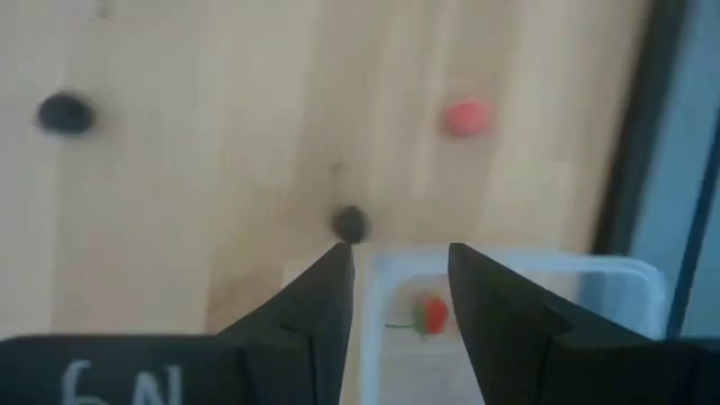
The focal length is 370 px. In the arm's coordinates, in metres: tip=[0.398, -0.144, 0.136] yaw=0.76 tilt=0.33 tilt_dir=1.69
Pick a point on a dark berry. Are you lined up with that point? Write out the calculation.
Dark berry: at (351, 225)
Where the gripper would land: (331, 209)
Gap right in the image ≈ 0.012 m
Gap up in the image ≈ -0.010 m
Image right, in the arm's axes = (cos(yaw), sin(yaw)) = (cos(0.76), sin(0.76)) = (0.725, 0.689)
Image up, in the arm's axes = (-sin(yaw), cos(yaw)) = (-0.689, 0.725)
Move = gap right × image right + gap up × image up = 0.012 × (0.725, 0.689) + (-0.010) × (-0.689, 0.725) = (0.016, 0.001) m
Goal = tip + move = (0.398, -0.144) + (0.016, 0.001) = (0.414, -0.143) m
Length of the move = √(0.016² + 0.001²) = 0.016 m
Lined up (within 0.02 m)? 0.016 < 0.02, so yes
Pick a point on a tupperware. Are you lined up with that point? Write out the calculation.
Tupperware: at (423, 369)
Where the gripper would land: (331, 209)
Gap right in the image ≈ 0.072 m
Gap up in the image ≈ -0.126 m
Image right, in the arm's axes = (cos(yaw), sin(yaw)) = (cos(0.76), sin(0.76)) = (0.725, 0.689)
Image up, in the arm's axes = (-sin(yaw), cos(yaw)) = (-0.689, 0.725)
Move = gap right × image right + gap up × image up = 0.072 × (0.725, 0.689) + (-0.126) × (-0.689, 0.725) = (0.139, -0.042) m
Goal = tip + move = (0.398, -0.144) + (0.139, -0.042) = (0.537, -0.186) m
Length of the move = √(0.139² + (-0.042)²) = 0.145 m
Lined up (within 0.02 m)? 0.145 ≥ 0.02, so no
